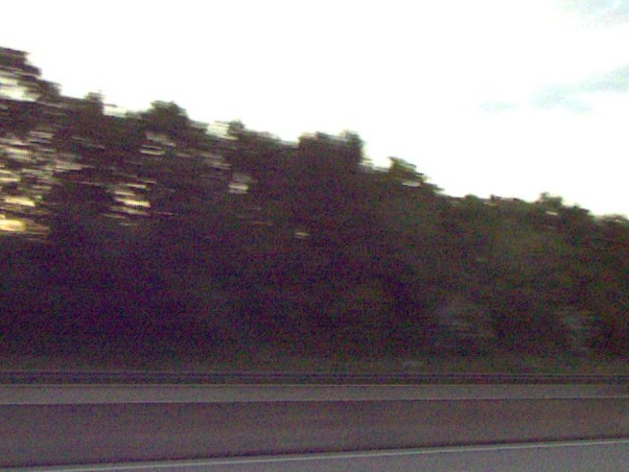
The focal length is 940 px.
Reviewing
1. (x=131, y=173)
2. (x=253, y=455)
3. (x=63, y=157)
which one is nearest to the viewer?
(x=253, y=455)

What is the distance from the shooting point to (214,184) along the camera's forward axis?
45.8 metres

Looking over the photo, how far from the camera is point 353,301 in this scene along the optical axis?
169ft

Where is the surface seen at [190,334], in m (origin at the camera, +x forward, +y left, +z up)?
(44.58, 5.88, -4.42)

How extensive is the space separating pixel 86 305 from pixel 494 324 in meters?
29.9

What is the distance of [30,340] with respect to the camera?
38.6m

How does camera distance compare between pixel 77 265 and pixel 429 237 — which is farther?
pixel 429 237

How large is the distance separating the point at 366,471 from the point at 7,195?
41299mm

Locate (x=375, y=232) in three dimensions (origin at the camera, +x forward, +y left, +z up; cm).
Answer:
(5284, -312, 9)

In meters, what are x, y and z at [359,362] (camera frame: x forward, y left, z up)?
(50.09, -2.23, -6.31)

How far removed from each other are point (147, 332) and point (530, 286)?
106 ft

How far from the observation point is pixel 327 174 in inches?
2058

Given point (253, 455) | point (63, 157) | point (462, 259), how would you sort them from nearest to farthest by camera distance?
1. point (253, 455)
2. point (63, 157)
3. point (462, 259)

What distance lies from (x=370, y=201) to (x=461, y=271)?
9.77m

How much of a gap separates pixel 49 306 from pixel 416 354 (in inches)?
915

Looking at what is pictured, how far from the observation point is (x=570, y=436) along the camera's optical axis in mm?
20164

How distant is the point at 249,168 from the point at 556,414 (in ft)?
130

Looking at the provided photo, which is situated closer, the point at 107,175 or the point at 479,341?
the point at 107,175

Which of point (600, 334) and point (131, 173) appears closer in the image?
point (131, 173)

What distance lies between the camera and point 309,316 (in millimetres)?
49986

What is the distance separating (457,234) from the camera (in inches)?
2671

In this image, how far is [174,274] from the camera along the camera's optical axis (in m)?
43.7

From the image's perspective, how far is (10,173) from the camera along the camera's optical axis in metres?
44.6
